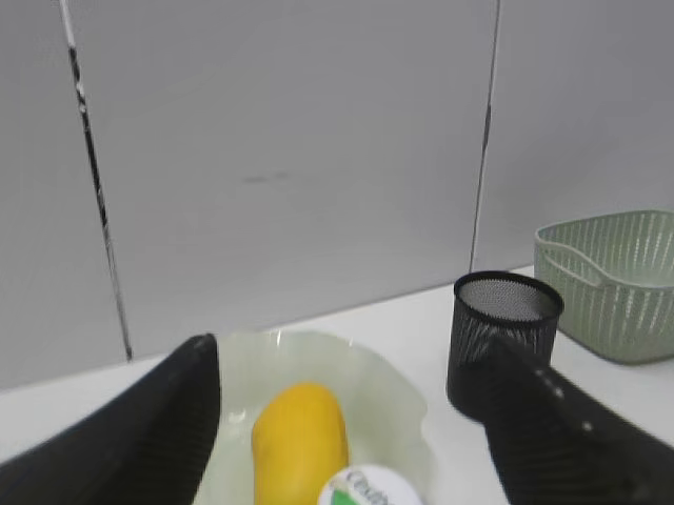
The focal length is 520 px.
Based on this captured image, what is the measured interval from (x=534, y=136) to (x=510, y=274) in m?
0.24

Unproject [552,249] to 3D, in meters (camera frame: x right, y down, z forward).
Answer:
(0.214, 0.016, 0.517)

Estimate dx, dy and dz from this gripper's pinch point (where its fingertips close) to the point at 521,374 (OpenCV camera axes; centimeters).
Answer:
(3.2, -0.9, -2.3)

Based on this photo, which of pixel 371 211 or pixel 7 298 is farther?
pixel 371 211

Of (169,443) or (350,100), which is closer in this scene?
(169,443)

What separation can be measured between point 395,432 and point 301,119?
0.28m

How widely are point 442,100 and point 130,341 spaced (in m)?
0.38

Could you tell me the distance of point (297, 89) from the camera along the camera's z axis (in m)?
0.46

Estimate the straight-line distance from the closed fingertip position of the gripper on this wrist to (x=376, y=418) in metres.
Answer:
0.28

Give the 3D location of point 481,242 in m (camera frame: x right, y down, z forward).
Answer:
(0.178, 0.010, 0.636)

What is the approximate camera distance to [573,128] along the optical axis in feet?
2.08

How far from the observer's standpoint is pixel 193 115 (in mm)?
425

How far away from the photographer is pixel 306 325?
538 mm

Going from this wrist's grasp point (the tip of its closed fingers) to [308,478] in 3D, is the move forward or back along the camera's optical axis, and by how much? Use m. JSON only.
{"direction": "forward", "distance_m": 0.182}

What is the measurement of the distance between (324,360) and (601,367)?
0.26m

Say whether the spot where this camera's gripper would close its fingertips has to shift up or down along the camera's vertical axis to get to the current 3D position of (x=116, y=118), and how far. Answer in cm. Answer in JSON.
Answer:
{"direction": "up", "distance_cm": 12.5}

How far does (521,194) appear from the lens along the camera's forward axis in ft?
2.09

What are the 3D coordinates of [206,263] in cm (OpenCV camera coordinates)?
(-12.1, 2.7, 48.2)

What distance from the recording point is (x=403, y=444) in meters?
0.34

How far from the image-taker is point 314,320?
1.805 ft

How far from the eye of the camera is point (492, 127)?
1.897 ft

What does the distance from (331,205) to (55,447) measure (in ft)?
1.47

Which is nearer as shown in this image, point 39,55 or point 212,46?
point 39,55

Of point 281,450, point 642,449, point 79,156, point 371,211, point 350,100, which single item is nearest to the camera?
point 642,449

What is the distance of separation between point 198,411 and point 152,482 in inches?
0.84

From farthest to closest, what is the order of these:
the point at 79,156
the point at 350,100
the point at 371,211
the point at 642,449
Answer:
the point at 371,211
the point at 350,100
the point at 79,156
the point at 642,449

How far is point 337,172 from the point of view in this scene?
0.51 meters
